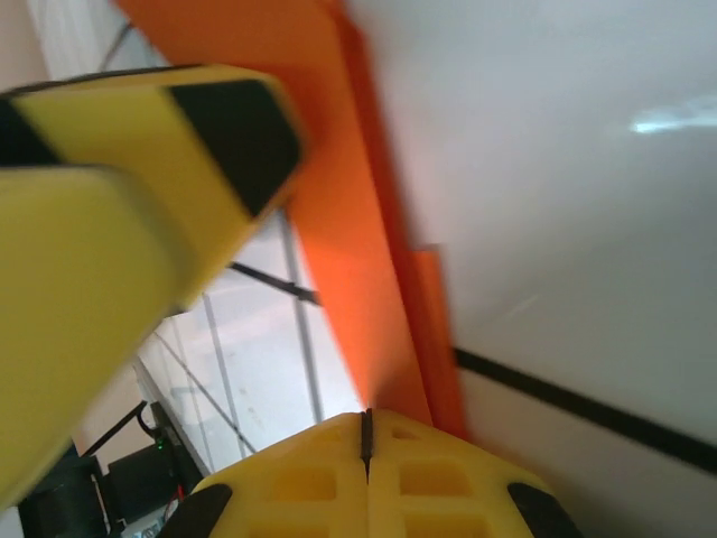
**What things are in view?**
Yellow and black gripper parts, an orange flat-sided object, a shiny pale surface, a white surface with dark lines, and some black equipment are in view.

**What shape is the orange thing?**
It is a long, flat strip with straight edges.

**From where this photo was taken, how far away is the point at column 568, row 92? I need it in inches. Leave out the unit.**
2.0

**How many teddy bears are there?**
There are no teddy bears in view.

